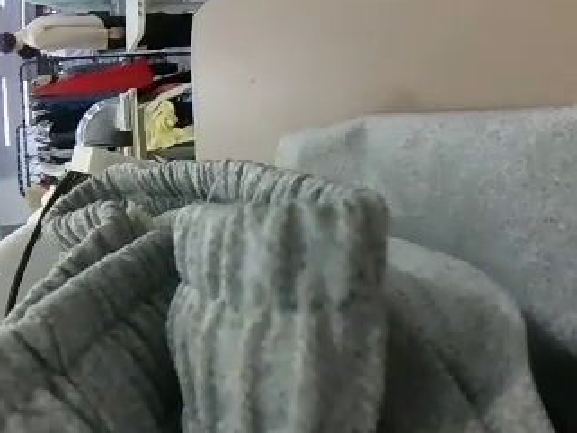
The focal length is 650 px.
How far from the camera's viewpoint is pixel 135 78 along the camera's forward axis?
12.689ft

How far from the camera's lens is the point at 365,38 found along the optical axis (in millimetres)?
242

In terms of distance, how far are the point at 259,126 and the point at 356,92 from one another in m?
0.169

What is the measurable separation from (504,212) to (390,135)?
2.70 inches

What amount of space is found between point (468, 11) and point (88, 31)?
473.4cm

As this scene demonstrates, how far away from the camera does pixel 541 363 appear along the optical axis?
145 mm

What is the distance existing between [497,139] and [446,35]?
1.58 inches

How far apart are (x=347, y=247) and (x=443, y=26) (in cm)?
12.4

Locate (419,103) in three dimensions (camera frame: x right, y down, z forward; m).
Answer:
(0.042, -0.037, 0.205)

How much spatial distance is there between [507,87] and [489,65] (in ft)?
0.033

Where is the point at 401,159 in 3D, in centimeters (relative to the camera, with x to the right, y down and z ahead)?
(3.7, -1.9, 21.4)

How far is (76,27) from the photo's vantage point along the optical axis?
4.460m

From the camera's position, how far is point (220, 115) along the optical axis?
0.546 meters

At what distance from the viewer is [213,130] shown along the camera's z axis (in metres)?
0.592

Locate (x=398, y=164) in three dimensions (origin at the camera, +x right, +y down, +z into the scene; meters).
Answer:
(0.037, -0.018, 0.218)

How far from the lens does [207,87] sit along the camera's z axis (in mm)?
603

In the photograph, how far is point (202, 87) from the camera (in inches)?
25.02

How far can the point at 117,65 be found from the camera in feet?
13.384
